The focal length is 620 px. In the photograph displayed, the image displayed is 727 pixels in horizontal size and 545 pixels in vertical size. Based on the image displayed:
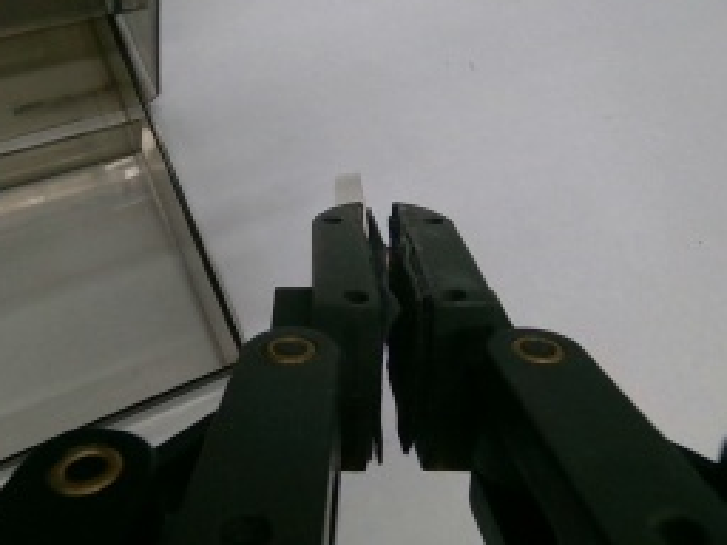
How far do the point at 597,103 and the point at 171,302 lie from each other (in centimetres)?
16.3

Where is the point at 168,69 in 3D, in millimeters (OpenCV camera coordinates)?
(-57, -59, 174)

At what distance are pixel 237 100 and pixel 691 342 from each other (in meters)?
0.165

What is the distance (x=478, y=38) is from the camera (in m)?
0.213

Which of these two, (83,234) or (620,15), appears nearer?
(83,234)

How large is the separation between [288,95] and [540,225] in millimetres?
90

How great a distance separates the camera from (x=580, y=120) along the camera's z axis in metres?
0.218

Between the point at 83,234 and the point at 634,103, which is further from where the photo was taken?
the point at 634,103

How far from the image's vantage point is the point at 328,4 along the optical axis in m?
0.197

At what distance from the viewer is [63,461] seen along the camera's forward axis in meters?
0.060

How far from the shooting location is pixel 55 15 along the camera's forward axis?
0.126 meters

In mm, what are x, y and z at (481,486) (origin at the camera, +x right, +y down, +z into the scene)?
(15, 28, 82)

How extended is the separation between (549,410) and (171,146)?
135 millimetres

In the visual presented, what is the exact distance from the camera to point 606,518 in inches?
2.10

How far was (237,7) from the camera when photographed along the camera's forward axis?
18.7 centimetres

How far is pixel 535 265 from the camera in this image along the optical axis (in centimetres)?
19.6

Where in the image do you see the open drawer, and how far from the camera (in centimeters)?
(18, 307), 14.7 centimeters
